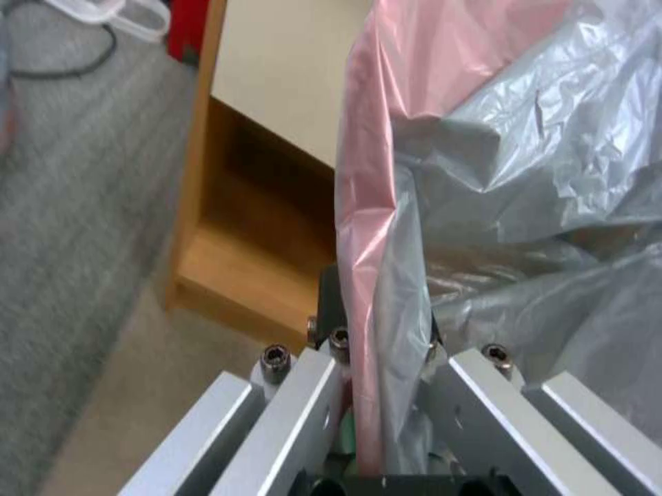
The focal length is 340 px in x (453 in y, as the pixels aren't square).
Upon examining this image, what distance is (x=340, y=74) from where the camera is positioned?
0.276 m

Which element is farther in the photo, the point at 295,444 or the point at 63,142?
the point at 63,142

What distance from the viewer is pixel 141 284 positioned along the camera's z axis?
1.587 feet

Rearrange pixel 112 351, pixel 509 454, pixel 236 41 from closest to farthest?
pixel 509 454
pixel 236 41
pixel 112 351

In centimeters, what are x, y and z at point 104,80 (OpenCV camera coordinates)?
(-44.3, -24.8, 65.1)

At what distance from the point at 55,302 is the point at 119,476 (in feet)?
0.615

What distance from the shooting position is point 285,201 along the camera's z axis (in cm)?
60.3

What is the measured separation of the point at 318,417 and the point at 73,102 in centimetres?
71.7

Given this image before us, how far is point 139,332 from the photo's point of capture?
44.8 cm

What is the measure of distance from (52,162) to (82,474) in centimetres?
36.3

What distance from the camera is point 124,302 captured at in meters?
0.459

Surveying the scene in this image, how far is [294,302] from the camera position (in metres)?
0.501

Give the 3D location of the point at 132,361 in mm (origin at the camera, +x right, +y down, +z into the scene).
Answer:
(-255, 107, 428)

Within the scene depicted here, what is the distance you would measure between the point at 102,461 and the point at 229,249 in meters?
0.238

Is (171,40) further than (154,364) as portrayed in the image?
Yes

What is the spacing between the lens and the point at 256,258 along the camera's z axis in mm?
507

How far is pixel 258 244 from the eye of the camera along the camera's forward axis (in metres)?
0.523

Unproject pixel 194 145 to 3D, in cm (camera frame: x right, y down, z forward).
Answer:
(-13.3, -7.6, 32.7)

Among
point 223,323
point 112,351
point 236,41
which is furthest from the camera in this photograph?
point 223,323

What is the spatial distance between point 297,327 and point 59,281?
1.030ft

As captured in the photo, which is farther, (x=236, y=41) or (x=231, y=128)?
(x=231, y=128)

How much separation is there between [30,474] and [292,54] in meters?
0.400

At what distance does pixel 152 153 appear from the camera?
614 mm
